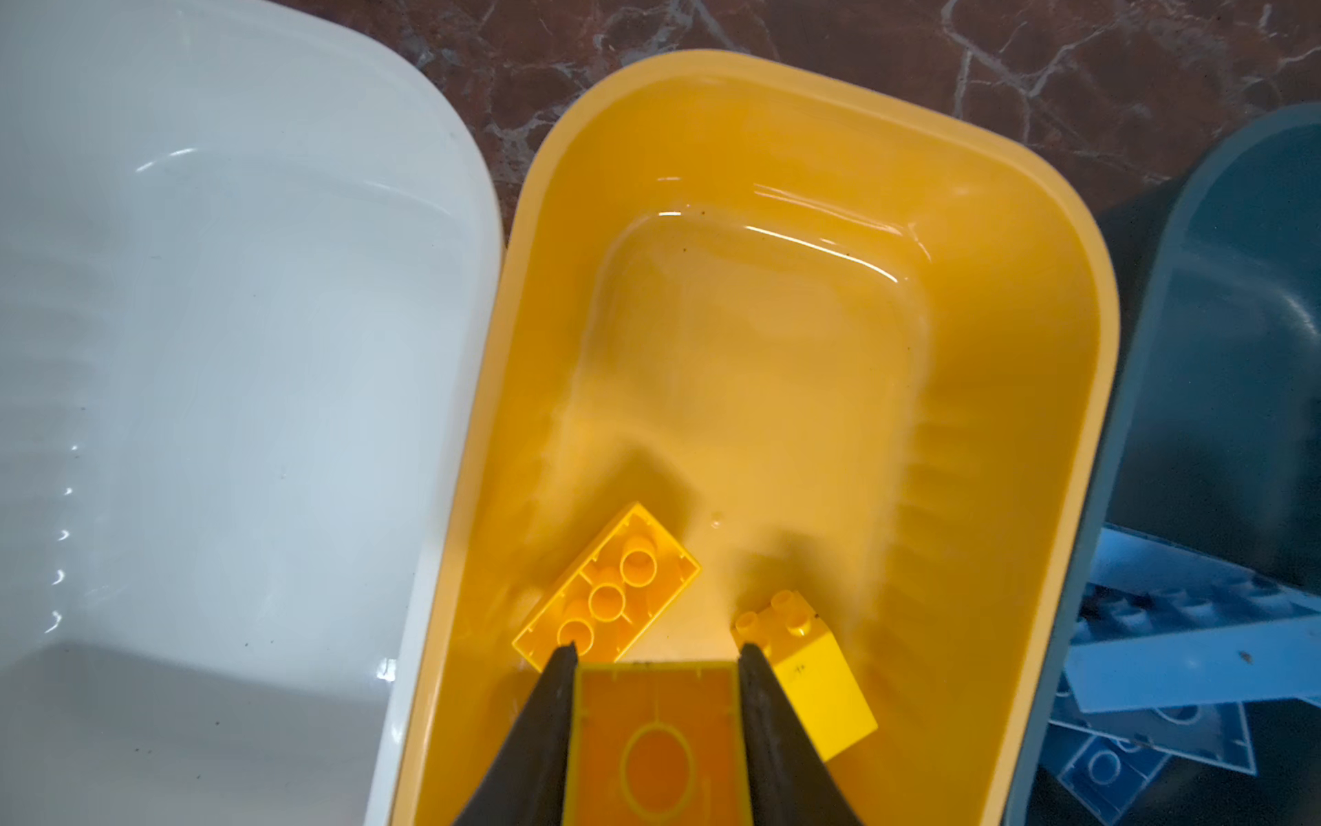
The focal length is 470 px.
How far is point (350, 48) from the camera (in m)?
0.110
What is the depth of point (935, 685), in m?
0.154
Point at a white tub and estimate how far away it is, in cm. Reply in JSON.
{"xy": [250, 219], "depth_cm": 16.7}
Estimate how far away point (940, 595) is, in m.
0.159
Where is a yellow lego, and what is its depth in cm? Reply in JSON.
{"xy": [791, 634], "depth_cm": 16.3}
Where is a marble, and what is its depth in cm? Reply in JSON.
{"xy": [1117, 84], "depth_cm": 19.0}
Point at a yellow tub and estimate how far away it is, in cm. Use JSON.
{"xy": [805, 325], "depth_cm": 18.2}
